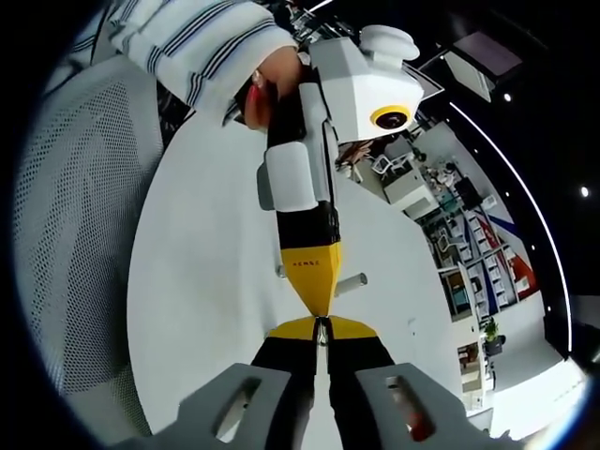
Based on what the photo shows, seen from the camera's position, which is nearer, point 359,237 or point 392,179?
point 359,237

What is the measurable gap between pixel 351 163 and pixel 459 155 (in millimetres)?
4517

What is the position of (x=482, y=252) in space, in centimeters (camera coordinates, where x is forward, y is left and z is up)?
(357.2, -421.0, -57.6)

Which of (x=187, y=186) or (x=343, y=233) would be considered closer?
(x=187, y=186)

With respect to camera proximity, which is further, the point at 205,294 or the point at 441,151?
the point at 441,151

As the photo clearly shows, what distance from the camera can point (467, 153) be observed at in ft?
13.269

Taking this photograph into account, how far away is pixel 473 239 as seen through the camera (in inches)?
149.89

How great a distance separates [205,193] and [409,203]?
3.613 meters

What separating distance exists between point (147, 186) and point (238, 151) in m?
0.176

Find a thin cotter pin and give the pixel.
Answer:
[322,330]

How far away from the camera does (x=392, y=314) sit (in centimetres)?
40.7

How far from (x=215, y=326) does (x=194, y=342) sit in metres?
0.031

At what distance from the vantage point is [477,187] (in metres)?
3.876

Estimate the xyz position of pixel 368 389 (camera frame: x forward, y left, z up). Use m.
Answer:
(0.043, -0.017, -0.048)

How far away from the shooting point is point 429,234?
4.109 m

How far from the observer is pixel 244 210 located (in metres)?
0.274

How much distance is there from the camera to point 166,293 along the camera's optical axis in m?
0.153

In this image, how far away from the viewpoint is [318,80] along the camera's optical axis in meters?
0.082
